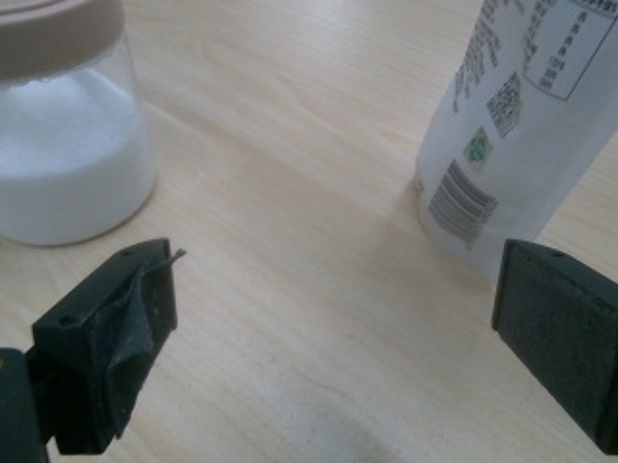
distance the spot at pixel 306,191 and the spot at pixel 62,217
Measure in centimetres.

I get 11.0 centimetres.

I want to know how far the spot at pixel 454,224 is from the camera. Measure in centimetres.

Roughly 17.8 centimetres from the viewpoint.

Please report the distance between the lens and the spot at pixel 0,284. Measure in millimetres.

Roughly 161 millimetres.

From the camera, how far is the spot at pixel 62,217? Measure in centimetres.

Depth: 16.5 centimetres.

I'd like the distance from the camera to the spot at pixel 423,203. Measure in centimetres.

19.7 centimetres or so.

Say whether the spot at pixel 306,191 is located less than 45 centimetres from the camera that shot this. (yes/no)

yes

